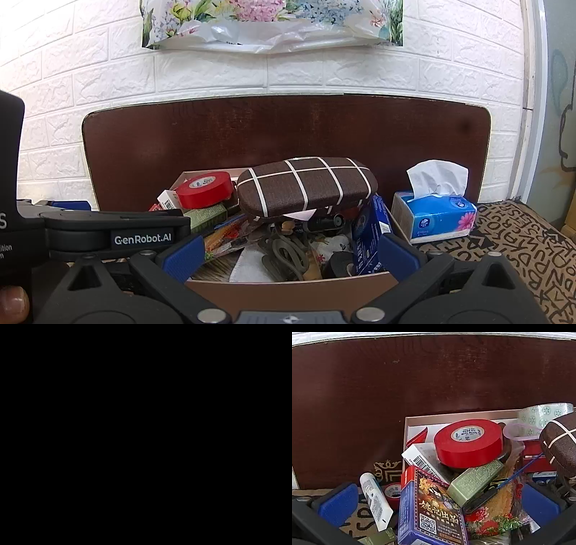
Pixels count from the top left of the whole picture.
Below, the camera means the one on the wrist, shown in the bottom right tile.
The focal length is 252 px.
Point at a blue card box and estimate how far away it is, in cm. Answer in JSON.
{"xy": [431, 514], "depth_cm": 19.5}
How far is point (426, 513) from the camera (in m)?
0.192
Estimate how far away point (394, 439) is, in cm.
39.3
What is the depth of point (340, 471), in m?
0.403
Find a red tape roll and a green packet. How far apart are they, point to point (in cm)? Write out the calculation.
Red tape roll: at (468, 440), depth ≈ 24.9 cm
Green packet: at (475, 482), depth ≈ 22.8 cm
Difference in the image plane ≈ 3.8 cm
Depth difference = 24.9 − 22.8 = 2.1 cm
Straight-line distance = √(difference in the image plane² + depth difference²) = √(3.8² + 2.1²) = 4.3 cm
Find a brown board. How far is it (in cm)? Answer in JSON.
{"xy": [466, 383], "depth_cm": 37.4}
